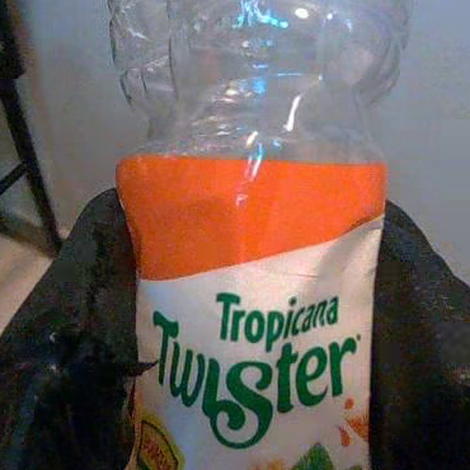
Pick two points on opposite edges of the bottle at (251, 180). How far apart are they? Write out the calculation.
Actual span ~ 3.7 cm
Endpoints: (118, 180), (386, 180)
Span in pixels = 386 - 118 = 268 px
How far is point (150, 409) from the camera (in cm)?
6.8
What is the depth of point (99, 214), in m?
0.077
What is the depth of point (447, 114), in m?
0.493
